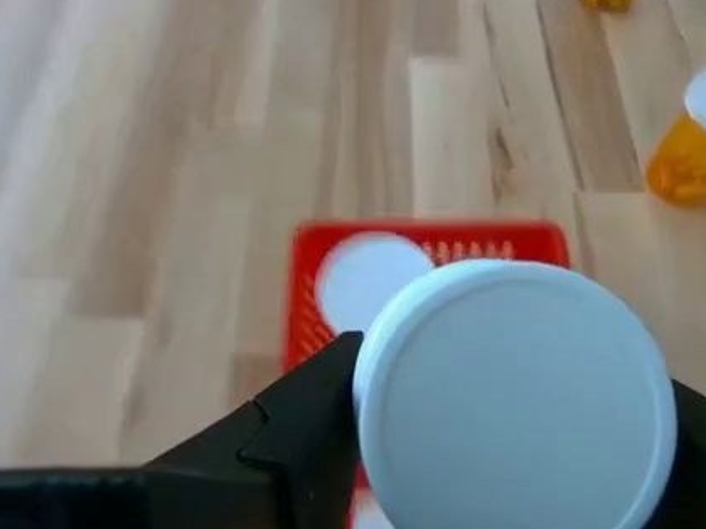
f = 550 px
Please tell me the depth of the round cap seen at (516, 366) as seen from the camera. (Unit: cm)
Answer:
6.3 cm.
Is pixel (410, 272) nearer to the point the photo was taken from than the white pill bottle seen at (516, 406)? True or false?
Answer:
False.
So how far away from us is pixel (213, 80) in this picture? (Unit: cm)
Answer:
35.1 cm.
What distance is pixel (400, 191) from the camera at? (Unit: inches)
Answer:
12.0 in.
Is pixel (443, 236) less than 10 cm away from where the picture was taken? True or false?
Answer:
False.
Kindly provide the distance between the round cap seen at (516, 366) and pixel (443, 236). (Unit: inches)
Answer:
6.3 in.
